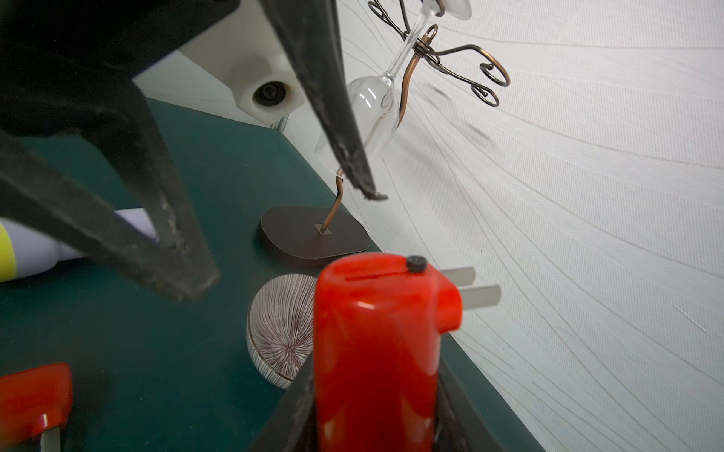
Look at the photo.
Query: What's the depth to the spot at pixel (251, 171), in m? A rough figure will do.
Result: about 0.52 m
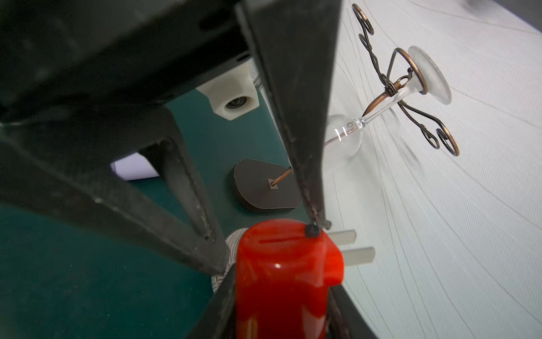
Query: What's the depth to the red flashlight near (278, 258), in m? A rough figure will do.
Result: about 0.07 m
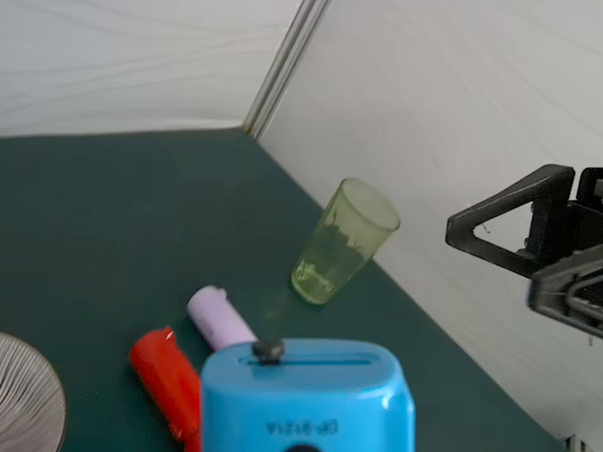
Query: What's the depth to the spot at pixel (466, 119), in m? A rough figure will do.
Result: about 0.64 m
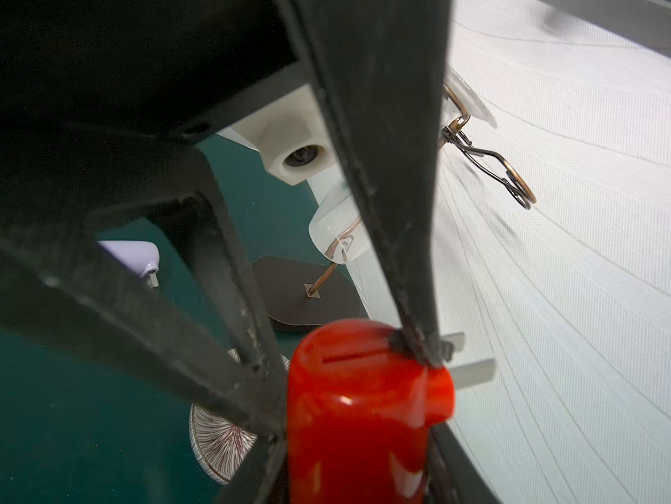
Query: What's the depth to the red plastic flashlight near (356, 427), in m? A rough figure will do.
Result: about 0.06 m
